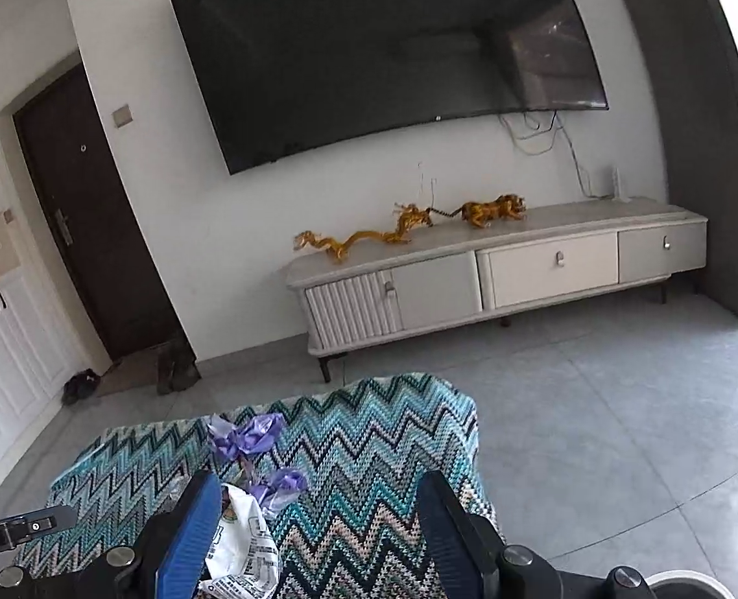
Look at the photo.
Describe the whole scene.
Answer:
A living room is seen at a tilt, with a large dark TV on the wall above a low, pale cabinet that holds golden animal figurines. In front, a zigzag-patterned cloth has purple wrappers and a white packet on it, with the gripper's two dark fingers at the bottom. A dark door stands on the left, with shoes on the floor near it.
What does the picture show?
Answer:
It shows a gripper over a patterned cloth with wrappers on it, in a living room with a wall-mounted TV and a low cabinet.
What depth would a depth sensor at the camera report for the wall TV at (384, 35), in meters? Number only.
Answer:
1.24
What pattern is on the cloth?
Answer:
The cloth has a zigzag pattern in teal, blue, dark and pale tones.
